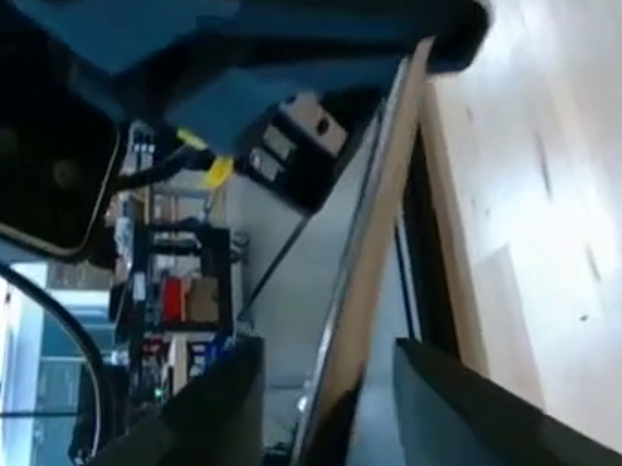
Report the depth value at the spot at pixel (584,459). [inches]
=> 2.5 in.
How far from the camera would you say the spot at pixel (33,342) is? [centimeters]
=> 386.3 cm.
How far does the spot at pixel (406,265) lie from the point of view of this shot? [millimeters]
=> 336 mm.
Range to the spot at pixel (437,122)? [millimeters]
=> 353 mm.
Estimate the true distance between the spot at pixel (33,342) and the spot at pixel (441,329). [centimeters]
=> 409.2 cm.
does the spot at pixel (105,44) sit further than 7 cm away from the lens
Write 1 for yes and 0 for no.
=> 1
